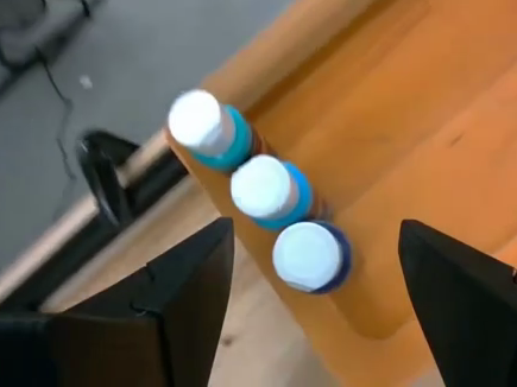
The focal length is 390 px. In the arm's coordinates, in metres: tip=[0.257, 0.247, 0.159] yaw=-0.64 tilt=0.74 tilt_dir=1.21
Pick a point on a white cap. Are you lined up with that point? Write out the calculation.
White cap: at (307, 246)
Where the gripper would land if it went straight down: (335, 263)
Gap right in the picture ≈ -0.010 m
Gap up in the picture ≈ 0.007 m
Picture right, in the arm's axes = (cos(yaw), sin(yaw)) = (cos(-0.64), sin(-0.64)) = (0.802, -0.597)
Picture up, in the arm's axes = (-sin(yaw), cos(yaw)) = (0.597, 0.802)
Move = gap right · picture right + gap up · picture up = -0.010 · (0.802, -0.597) + 0.007 · (0.597, 0.802) = (-0.004, 0.012) m
New position = tip + move = (0.257, 0.247) + (-0.004, 0.012) = (0.253, 0.259) m
Length of the move = √((-0.004)² + 0.012²) = 0.013 m
Lined up (within 0.02 m)? 0.013 < 0.02, so yes
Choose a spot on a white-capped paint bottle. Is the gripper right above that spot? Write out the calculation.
White-capped paint bottle: at (209, 127)
Where the gripper would land if it went straight down: (335, 263)
Gap right in the picture ≈ -0.052 m
Gap up in the picture ≈ 0.062 m
Picture right, in the arm's axes = (cos(yaw), sin(yaw)) = (cos(-0.64), sin(-0.64)) = (0.802, -0.597)
Picture up, in the arm's axes = (-sin(yaw), cos(yaw)) = (0.597, 0.802)
Move = gap right · picture right + gap up · picture up = -0.052 · (0.802, -0.597) + 0.062 · (0.597, 0.802) = (-0.005, 0.081) m
New position = tip + move = (0.257, 0.247) + (-0.005, 0.081) = (0.252, 0.328) m
Length of the move = √((-0.005)² + 0.081²) = 0.081 m
Lined up (within 0.02 m)? 0.081 ≥ 0.02, so no
